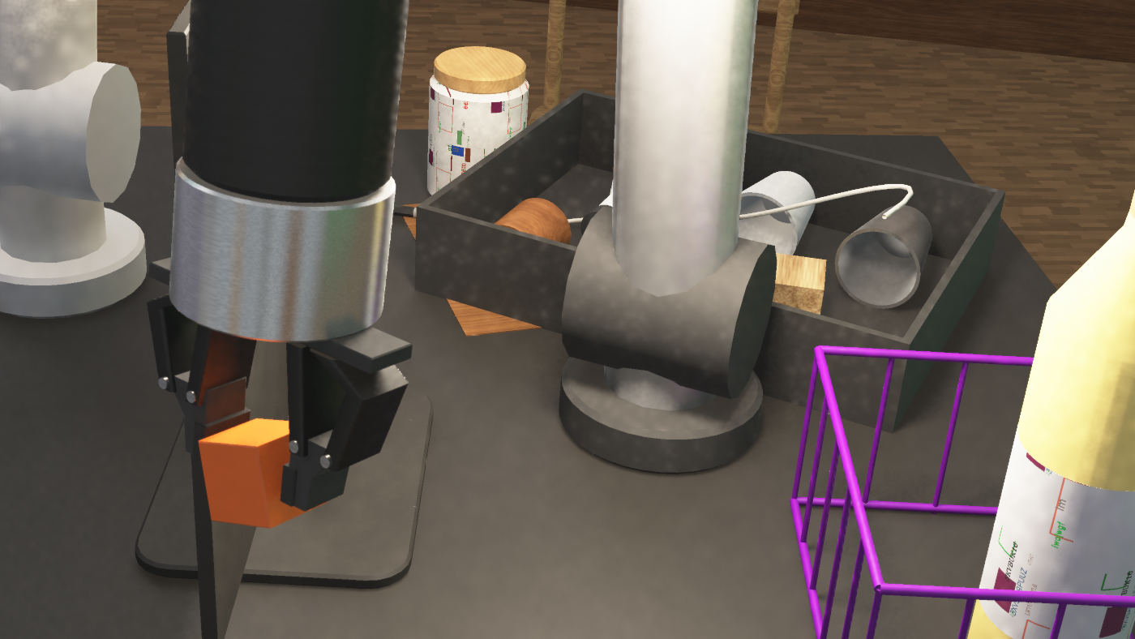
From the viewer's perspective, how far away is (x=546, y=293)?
1275 millimetres

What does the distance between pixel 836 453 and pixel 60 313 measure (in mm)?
619

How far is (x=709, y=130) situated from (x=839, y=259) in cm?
36.7

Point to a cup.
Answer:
(884,258)

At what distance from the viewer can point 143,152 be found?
5.011 ft

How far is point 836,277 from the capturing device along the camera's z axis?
1.392 meters

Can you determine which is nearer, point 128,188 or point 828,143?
point 128,188

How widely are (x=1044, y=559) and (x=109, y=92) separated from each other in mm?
744

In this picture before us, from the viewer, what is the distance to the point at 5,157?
1205mm

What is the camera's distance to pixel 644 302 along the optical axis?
3.573 ft

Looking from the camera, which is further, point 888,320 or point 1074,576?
point 888,320

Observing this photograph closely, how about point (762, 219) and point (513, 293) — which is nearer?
point (513, 293)

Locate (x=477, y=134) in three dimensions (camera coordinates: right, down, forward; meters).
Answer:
(-0.078, -0.160, 1.419)

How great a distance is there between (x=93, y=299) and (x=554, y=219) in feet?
1.210

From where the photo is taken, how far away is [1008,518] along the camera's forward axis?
3.030ft

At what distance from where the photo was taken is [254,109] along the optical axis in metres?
0.531

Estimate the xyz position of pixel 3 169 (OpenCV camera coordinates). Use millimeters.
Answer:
(-416, -110, 1213)

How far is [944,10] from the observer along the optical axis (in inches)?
181.17
